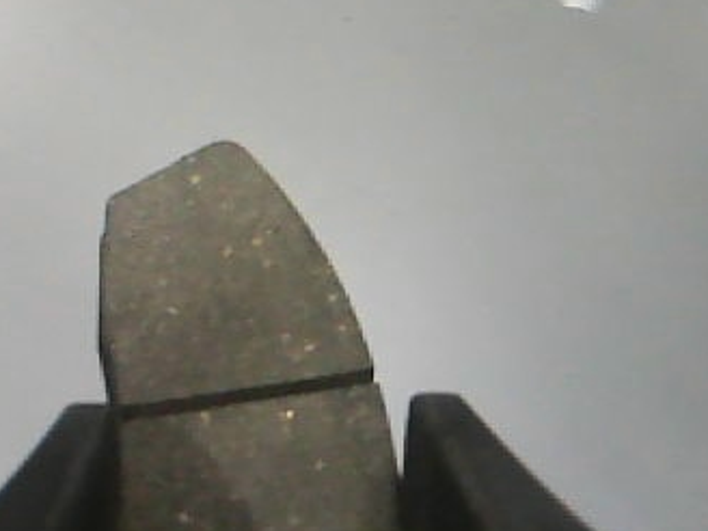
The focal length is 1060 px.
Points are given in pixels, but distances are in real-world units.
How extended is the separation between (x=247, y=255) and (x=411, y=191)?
120.6 centimetres

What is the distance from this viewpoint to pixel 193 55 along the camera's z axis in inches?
54.73

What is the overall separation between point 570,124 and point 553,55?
0.119 meters

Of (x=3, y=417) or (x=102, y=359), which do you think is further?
(x=3, y=417)

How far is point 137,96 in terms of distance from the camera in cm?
133.9

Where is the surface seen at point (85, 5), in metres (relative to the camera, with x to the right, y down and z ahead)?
(-0.361, -0.351, 1.400)

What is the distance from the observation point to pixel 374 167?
4.458ft

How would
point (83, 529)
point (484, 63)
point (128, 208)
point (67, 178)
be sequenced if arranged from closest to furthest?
point (83, 529) → point (128, 208) → point (67, 178) → point (484, 63)

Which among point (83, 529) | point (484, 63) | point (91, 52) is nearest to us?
point (83, 529)

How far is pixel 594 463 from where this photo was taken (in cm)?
122.0

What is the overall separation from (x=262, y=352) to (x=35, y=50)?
1.304 meters

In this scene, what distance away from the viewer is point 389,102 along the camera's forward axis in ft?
4.638

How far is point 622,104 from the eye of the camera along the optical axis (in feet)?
4.883

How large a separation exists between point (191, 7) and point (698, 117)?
711 millimetres

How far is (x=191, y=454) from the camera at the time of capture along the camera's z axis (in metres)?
0.131

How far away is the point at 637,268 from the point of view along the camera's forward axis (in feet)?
4.459

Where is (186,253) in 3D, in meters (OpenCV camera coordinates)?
(-0.024, -0.002, 0.152)

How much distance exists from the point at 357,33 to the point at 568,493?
665 mm

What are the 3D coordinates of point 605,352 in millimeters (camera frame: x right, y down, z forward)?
(293, 101, 1291)

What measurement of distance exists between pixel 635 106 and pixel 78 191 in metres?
0.764

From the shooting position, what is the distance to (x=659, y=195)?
4.670ft

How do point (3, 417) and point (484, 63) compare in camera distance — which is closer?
point (3, 417)

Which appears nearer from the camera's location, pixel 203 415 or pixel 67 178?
pixel 203 415
